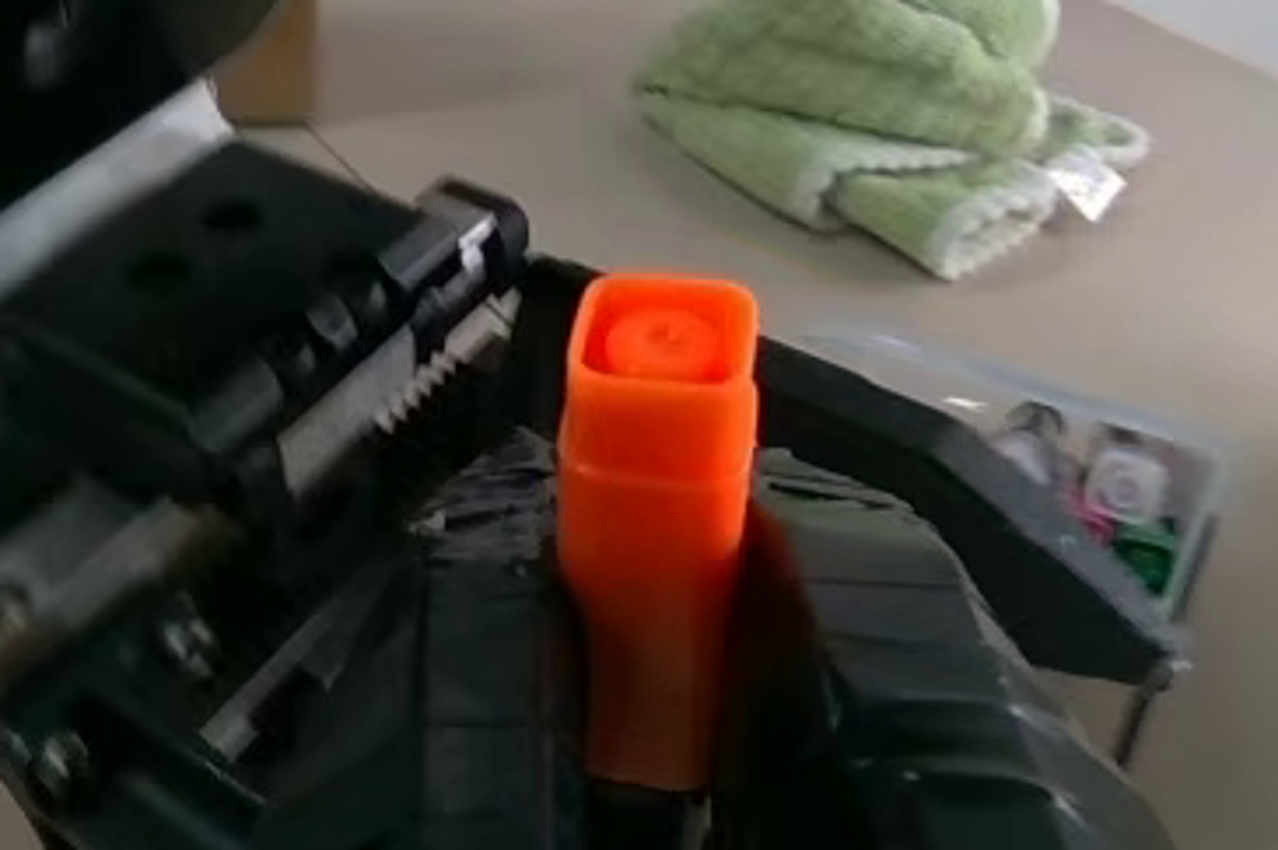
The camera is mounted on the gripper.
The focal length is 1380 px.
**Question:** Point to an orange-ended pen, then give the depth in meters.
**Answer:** column 649, row 533, 0.078 m

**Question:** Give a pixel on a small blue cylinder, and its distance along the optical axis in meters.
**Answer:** not visible

